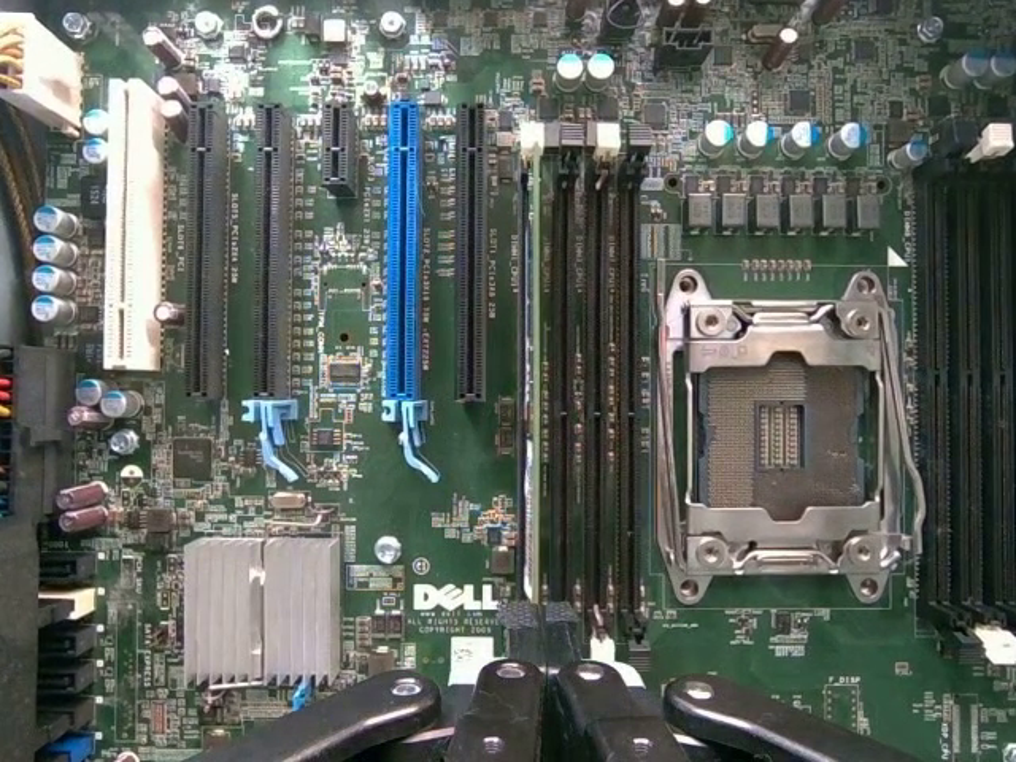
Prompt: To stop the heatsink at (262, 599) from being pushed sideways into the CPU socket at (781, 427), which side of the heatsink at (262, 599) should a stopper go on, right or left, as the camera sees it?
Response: right

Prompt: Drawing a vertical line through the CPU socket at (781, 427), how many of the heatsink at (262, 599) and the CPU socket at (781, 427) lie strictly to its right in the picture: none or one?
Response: none

